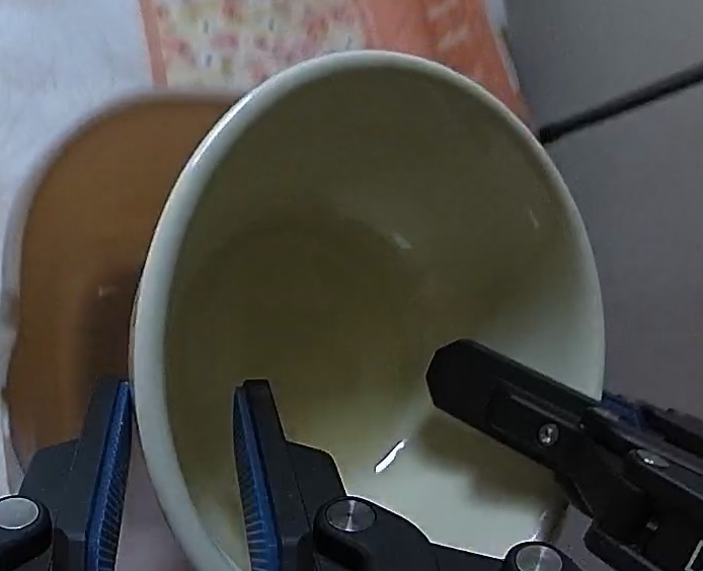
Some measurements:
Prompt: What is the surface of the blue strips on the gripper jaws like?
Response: The blue strips have fine ridges.

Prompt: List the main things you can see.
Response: Cream bowl, black and blue gripper jaws, brown object, patterned cloth, grey surface, dark rod

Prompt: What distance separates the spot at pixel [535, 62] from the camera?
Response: Approximately 0.767 m.

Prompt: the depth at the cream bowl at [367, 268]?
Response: Approximately 0.163 m.

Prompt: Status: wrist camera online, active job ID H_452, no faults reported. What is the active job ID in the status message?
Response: The active job ID is H_452.

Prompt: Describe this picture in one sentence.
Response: Black and blue gripper jaws hold the rim of an empty cream bowl, with a brown object and a patterned cloth behind it.

